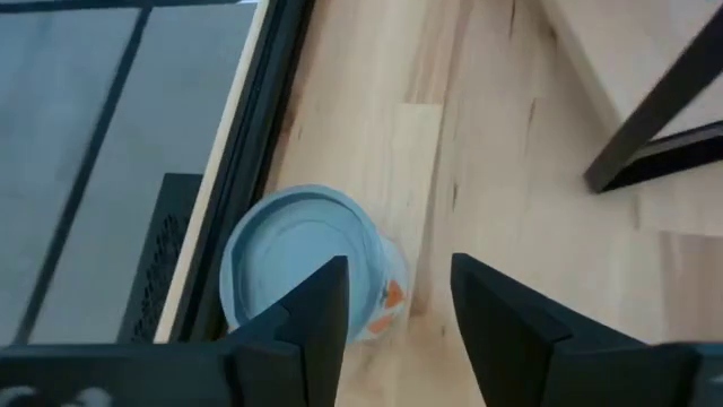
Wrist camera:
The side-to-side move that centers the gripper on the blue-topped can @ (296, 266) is 3.8 cm to the left.
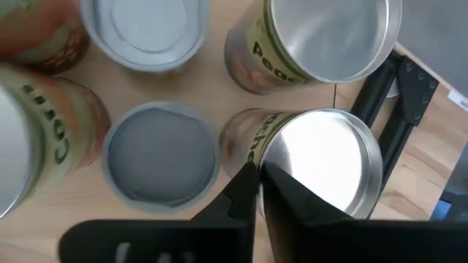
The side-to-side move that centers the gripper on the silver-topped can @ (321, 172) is 3.4 cm to the right.
